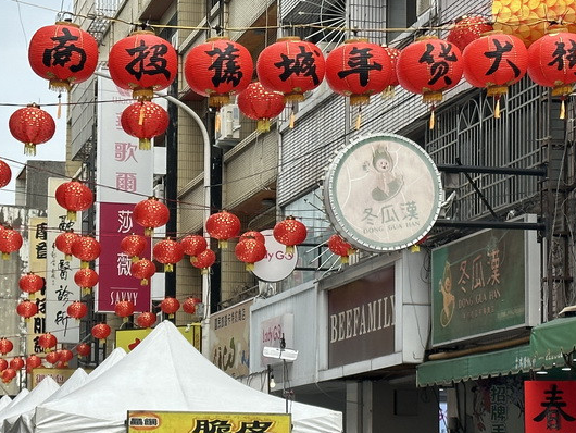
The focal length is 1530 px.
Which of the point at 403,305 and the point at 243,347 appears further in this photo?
the point at 243,347

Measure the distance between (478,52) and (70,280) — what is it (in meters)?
35.7

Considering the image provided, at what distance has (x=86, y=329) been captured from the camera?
54.1 metres

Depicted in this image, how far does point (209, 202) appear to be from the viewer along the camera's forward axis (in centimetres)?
3394

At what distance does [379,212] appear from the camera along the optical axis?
20.5 metres

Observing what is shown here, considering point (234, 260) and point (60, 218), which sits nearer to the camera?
point (234, 260)

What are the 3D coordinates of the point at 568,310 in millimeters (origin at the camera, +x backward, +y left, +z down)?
(-18602, -3406, 1140)

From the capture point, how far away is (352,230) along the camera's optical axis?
20.1 metres

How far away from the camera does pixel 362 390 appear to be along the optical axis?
28460 mm

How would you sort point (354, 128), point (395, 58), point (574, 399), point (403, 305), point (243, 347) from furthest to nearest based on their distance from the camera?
point (243, 347) → point (354, 128) → point (403, 305) → point (574, 399) → point (395, 58)

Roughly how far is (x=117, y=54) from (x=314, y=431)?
6.11m

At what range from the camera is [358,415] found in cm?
2864

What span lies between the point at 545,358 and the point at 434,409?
1059 centimetres

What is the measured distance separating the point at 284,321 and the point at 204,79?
56.7ft

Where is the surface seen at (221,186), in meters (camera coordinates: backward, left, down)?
(-39.53, 1.72, -0.77)

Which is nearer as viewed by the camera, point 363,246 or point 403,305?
point 363,246

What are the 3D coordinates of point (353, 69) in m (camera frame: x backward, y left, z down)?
(-14.47, -0.62, -1.38)

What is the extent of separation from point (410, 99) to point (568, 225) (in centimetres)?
684

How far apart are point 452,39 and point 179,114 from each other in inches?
1069

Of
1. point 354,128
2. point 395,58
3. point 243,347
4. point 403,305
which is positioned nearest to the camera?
point 395,58

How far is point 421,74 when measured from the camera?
14.4m

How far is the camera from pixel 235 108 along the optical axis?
38833 millimetres

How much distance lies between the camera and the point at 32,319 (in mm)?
60000
